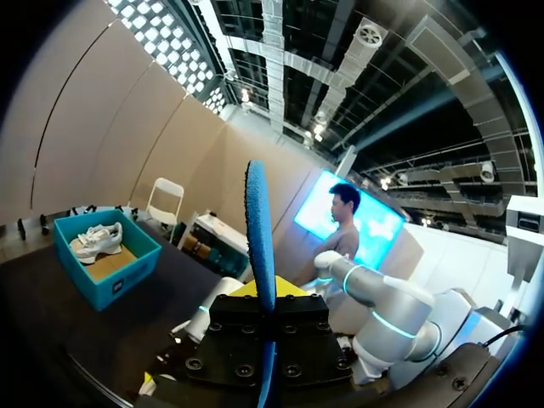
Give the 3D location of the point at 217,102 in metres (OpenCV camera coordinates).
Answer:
(-2.302, -4.586, 6.591)

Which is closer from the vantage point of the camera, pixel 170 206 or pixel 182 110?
pixel 182 110

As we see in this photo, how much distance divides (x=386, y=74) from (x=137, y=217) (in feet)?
19.599

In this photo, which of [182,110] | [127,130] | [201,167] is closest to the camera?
[127,130]

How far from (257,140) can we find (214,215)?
4.048ft

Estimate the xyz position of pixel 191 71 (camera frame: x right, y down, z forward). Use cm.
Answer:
(-267.8, -464.8, 437.7)

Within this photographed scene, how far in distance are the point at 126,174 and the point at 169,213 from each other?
803 mm

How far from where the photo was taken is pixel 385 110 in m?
3.947

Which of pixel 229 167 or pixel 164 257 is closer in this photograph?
pixel 164 257

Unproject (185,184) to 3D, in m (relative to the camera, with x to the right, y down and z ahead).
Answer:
(-1.296, -0.358, 2.532)

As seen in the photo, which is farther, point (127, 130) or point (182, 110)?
point (182, 110)

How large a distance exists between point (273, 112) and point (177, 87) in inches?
233.16

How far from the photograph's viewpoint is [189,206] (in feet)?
8.149

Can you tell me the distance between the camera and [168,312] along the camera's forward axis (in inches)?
19.49

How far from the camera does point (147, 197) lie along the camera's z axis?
85.50 inches

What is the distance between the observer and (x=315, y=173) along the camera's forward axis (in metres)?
2.208

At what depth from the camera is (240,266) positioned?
6.084 feet

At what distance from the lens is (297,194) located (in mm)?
2236

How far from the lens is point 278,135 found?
794.8 centimetres

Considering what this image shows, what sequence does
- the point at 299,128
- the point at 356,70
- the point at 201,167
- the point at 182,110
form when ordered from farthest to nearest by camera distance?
the point at 299,128 > the point at 356,70 > the point at 201,167 > the point at 182,110

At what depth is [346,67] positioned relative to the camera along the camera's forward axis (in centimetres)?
290.1

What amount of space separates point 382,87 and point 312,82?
2.229 metres

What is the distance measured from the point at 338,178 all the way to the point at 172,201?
2130 millimetres
